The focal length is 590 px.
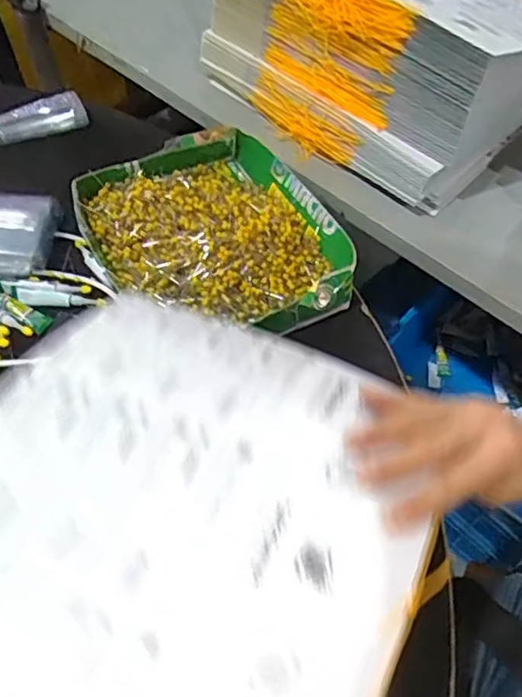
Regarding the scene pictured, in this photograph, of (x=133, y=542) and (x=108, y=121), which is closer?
(x=133, y=542)

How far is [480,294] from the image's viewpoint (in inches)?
23.12

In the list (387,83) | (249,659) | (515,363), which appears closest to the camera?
(249,659)

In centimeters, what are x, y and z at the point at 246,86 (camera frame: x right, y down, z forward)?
(-1.6, -31.7, 73.8)

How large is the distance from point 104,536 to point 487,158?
2.022 ft

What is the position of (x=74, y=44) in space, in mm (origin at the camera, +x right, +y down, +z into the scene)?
(-265, -435, 892)

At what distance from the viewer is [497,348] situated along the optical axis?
888 mm

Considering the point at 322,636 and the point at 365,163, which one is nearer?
the point at 322,636

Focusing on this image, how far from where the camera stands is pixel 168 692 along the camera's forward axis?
0.285 m

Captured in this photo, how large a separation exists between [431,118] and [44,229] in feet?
1.340

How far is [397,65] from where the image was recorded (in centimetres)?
60.5

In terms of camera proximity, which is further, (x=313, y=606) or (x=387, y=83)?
(x=387, y=83)

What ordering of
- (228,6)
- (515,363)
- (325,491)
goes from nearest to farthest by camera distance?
(325,491) → (228,6) → (515,363)

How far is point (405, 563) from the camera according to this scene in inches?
12.31

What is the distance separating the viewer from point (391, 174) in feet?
2.104

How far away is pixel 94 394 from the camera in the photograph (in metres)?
0.378

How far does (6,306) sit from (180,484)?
32.9 centimetres

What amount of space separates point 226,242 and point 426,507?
1.182 feet

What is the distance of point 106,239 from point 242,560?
40.8 centimetres

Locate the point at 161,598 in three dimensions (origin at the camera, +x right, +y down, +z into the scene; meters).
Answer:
(-0.052, 0.130, 0.305)

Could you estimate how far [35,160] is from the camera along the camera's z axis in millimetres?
764

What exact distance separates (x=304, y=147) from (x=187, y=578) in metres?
0.539

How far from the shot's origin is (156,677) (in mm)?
288
